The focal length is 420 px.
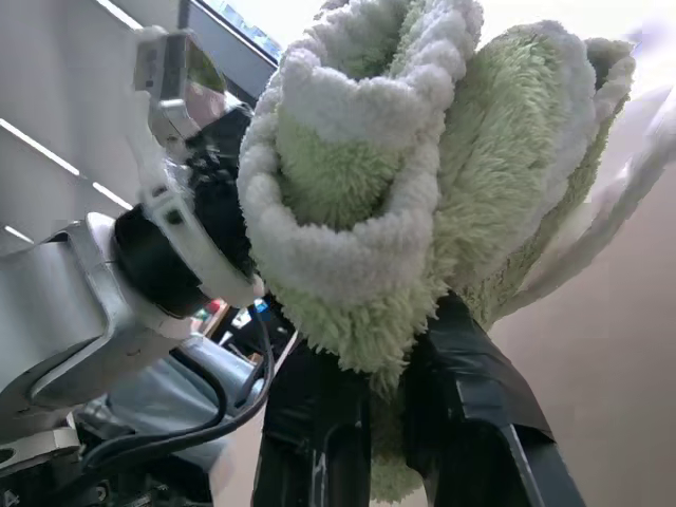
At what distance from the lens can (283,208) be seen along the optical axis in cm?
6.2

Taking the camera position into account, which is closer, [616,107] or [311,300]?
[311,300]

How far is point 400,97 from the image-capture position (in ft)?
0.184

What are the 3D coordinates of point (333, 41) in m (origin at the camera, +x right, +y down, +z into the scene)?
(0.000, -0.038, 0.073)

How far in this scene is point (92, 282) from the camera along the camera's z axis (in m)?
0.150

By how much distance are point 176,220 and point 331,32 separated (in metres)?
0.087

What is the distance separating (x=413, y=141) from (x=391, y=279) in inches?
0.81

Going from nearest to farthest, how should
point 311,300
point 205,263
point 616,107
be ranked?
point 311,300
point 616,107
point 205,263

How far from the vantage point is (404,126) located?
0.188ft

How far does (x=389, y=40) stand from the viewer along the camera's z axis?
7.6 centimetres

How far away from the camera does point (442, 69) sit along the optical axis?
0.201 ft

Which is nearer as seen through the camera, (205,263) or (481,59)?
(481,59)

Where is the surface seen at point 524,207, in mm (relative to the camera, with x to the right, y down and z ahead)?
(32, -8, 69)

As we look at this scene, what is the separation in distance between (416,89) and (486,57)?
2.2 cm

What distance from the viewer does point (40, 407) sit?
16.0 centimetres

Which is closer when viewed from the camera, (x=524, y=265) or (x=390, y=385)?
(x=390, y=385)

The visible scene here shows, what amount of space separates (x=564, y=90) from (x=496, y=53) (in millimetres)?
14

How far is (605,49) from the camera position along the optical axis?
0.281 feet

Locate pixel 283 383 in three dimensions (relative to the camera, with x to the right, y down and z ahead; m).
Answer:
(-0.007, 0.019, 0.060)

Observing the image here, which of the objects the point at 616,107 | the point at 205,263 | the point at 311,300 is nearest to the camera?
the point at 311,300

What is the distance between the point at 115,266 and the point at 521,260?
135 millimetres

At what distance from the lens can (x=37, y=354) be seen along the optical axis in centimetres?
14.4
